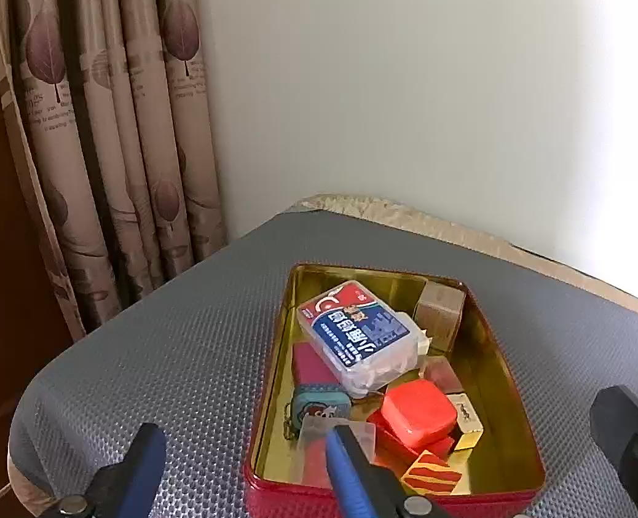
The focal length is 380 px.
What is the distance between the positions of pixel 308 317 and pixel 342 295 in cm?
3.6

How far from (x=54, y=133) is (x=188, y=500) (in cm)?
61.6

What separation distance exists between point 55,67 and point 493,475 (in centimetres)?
78.0

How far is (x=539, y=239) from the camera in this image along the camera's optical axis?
600 millimetres

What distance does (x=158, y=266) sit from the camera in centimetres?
81.9

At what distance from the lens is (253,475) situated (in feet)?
0.56

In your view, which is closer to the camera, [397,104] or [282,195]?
[397,104]

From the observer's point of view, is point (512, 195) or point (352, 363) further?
point (512, 195)

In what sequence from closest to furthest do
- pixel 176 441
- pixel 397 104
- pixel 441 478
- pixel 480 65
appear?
pixel 441 478
pixel 176 441
pixel 480 65
pixel 397 104

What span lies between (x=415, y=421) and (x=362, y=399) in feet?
0.17

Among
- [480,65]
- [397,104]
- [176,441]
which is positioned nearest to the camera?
[176,441]

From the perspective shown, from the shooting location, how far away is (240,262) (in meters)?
0.49

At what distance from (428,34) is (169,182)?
604 mm

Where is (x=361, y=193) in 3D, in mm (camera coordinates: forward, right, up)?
(749, 86, 131)

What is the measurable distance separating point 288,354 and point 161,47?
67.3cm

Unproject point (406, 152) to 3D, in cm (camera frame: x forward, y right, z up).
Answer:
(67.4, 16.6, 20.0)

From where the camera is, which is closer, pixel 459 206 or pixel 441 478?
pixel 441 478

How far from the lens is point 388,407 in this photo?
0.810 ft

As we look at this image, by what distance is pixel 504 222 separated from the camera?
62.6 centimetres

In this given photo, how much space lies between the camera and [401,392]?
0.836ft

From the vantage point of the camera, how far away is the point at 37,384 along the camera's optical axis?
0.28 m

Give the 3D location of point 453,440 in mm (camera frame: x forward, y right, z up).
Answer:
(242, 104, -125)

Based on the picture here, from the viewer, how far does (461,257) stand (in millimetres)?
534
